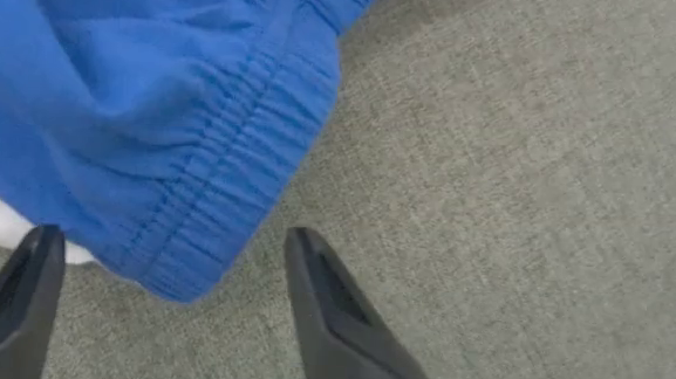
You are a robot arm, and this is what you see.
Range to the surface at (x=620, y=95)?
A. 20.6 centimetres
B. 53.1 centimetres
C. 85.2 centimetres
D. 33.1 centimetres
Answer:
A
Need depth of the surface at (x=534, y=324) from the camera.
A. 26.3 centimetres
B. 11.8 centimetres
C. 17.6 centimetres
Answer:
C
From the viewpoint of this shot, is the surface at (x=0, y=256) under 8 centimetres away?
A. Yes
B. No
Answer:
B
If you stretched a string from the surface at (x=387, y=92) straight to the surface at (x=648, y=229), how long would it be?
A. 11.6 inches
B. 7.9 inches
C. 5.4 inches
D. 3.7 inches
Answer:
D
